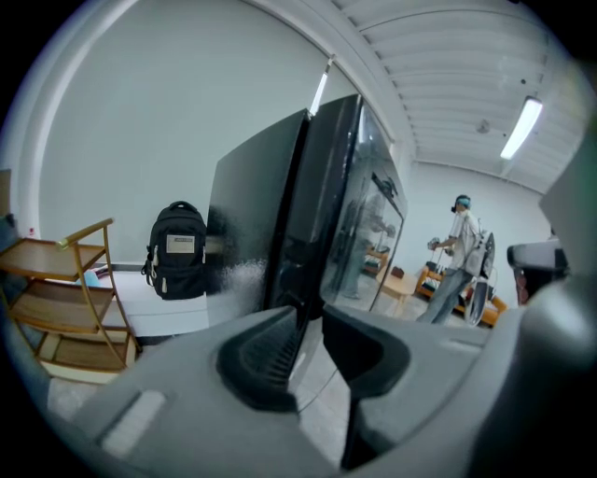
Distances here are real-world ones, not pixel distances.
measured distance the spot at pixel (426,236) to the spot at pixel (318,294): 3623 millimeters
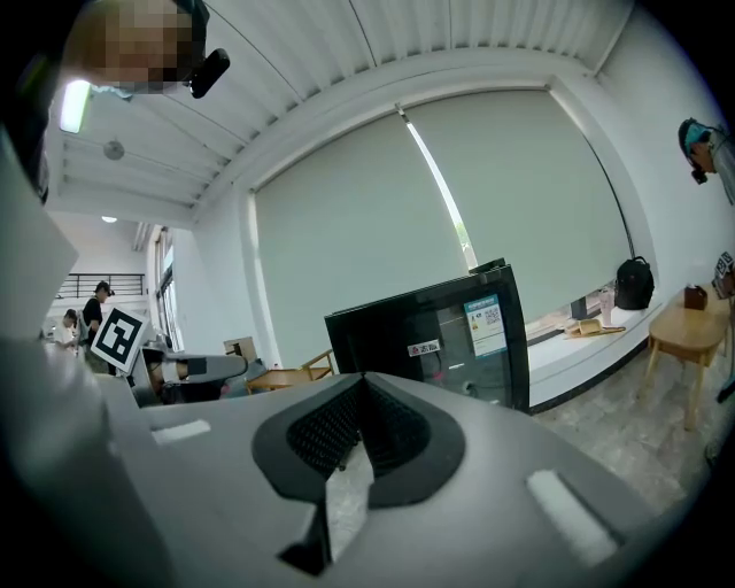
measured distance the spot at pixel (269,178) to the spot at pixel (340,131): 941 millimeters
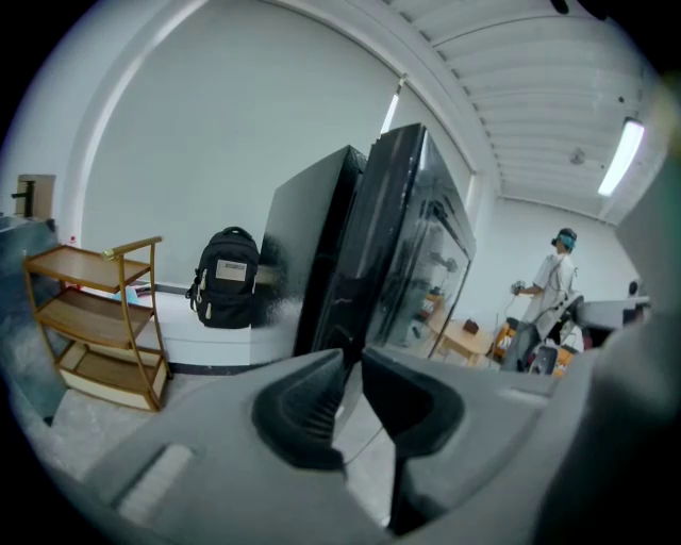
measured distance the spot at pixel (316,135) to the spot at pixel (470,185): 2570 millimeters
